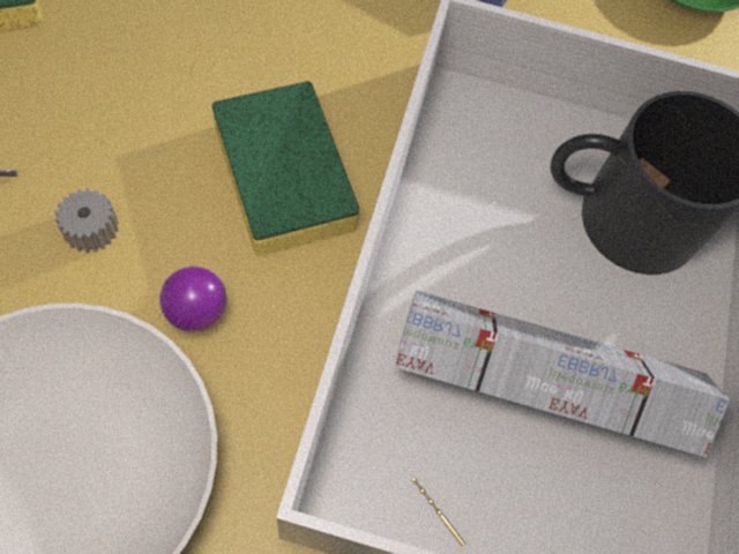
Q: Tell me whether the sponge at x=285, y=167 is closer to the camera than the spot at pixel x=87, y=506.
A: No
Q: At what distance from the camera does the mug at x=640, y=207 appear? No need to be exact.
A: 53 centimetres or so.
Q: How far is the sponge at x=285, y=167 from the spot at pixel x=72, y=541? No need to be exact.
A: I get 27 centimetres.
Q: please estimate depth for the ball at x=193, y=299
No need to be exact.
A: I'd say 51 centimetres.
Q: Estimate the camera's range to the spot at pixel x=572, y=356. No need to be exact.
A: Estimated at 49 centimetres.
